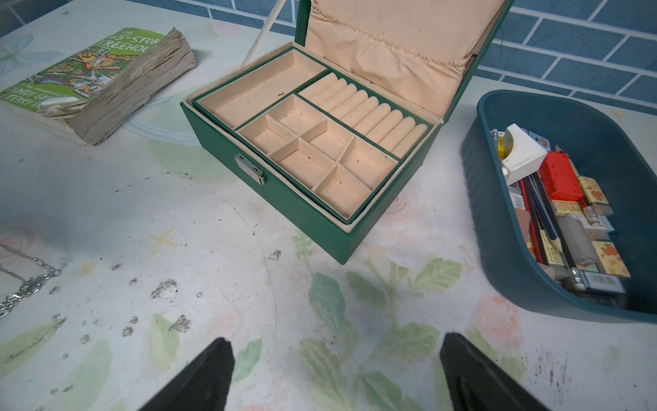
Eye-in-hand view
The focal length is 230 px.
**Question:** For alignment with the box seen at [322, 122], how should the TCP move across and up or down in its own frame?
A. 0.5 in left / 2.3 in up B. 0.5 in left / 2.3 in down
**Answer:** A

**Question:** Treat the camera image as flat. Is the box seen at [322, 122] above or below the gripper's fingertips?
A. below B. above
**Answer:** B

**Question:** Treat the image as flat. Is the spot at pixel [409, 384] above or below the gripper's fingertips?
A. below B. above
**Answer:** A

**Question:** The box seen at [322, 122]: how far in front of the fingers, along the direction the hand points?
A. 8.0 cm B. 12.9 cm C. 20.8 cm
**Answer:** C

